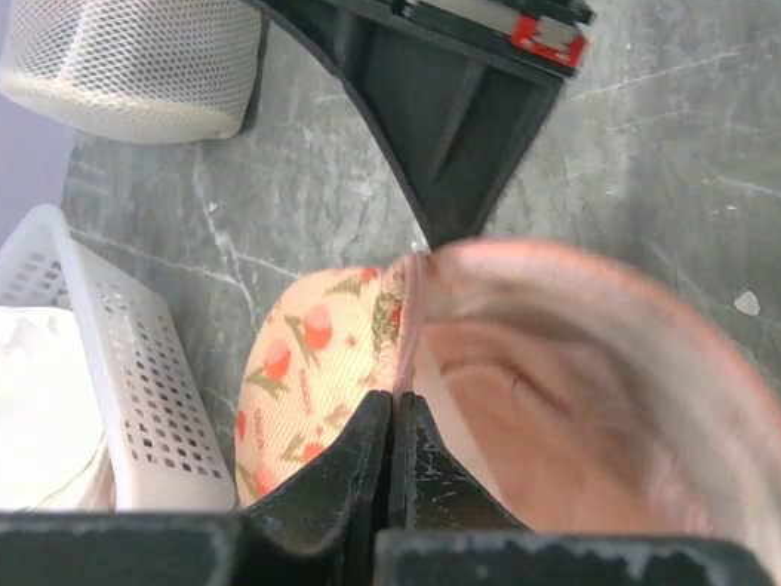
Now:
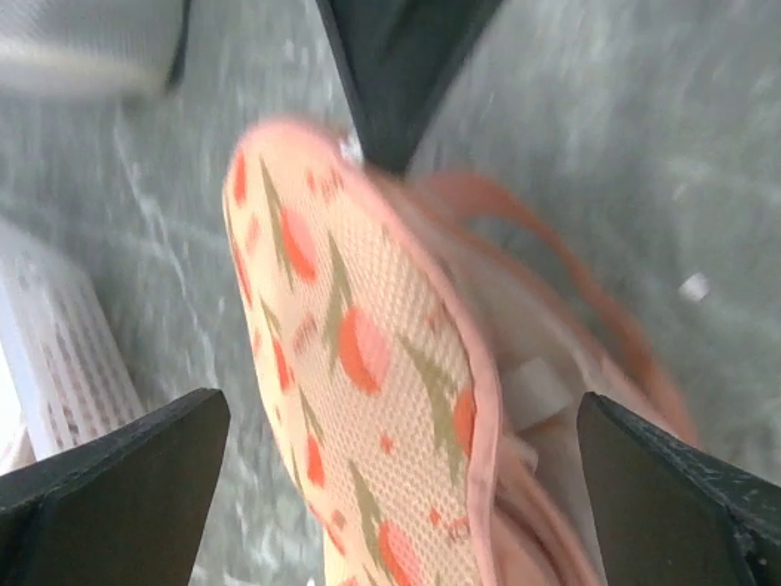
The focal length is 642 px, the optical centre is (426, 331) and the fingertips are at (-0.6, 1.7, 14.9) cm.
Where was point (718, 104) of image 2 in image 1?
[766, 122]
